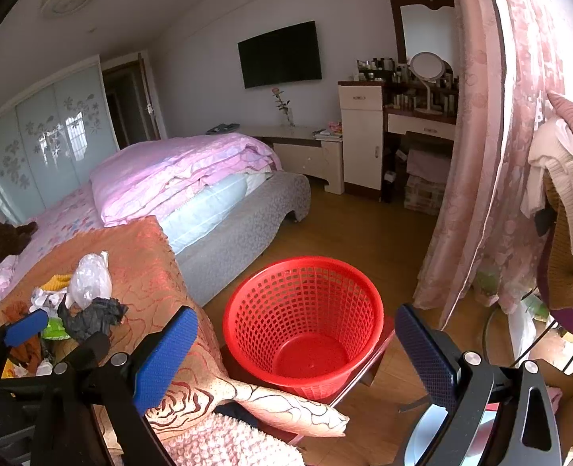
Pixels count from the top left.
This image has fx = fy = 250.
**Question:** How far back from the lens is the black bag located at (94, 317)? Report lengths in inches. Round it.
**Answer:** 8 inches

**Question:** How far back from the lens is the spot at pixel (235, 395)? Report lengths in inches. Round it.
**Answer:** 8 inches

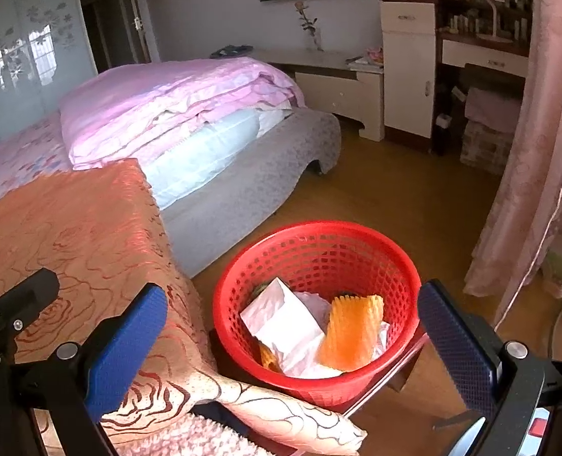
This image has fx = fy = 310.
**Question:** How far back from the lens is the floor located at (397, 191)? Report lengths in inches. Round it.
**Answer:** 51 inches

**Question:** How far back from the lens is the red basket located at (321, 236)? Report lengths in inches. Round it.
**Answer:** 15 inches

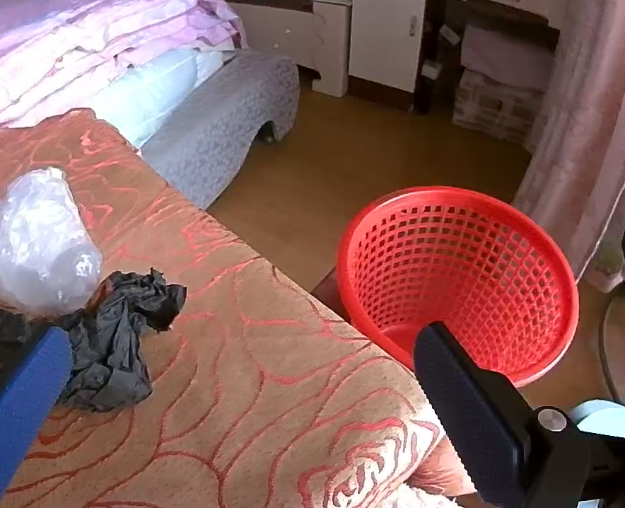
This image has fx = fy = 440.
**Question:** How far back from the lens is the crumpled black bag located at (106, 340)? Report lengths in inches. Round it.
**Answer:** 7 inches

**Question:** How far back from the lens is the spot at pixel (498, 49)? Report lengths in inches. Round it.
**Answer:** 54 inches

